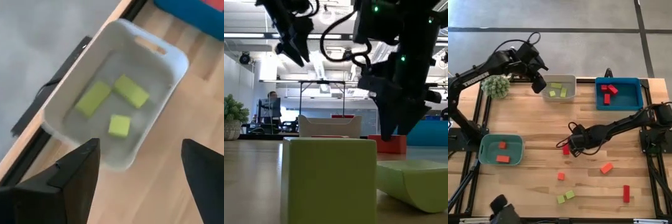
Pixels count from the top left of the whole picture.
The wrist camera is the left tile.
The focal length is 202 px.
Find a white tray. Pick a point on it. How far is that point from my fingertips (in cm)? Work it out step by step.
Where the fingertips would meet: pixel (145, 149), depth ≈ 11.0 cm
White tray: pixel (172, 59), depth ≈ 31.2 cm
Forward = object depth - fingertip depth = 31.2 - 11.0 = 20.2 cm
Right of the fingertips ≈ 6.0 cm
Down from the fingertips ≈ -10.4 cm
Distance = sqrt(forward^2 + right^2 + down^2) = sqrt(20.2^2 + 6.0^2 + (-10.4)^2) = 23.5 cm
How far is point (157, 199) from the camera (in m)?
0.320
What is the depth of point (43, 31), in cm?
132.6
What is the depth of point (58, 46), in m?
1.294
